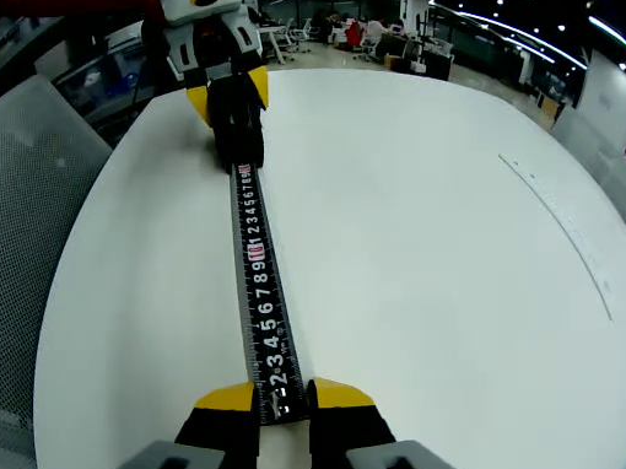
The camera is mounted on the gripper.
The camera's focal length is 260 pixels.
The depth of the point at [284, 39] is 3.93 metres.
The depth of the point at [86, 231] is 0.19 metres.
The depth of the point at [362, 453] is 0.05 metres.
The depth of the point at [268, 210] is 0.21 metres.
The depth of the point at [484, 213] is 0.22 metres.
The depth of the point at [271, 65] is 3.44 metres.
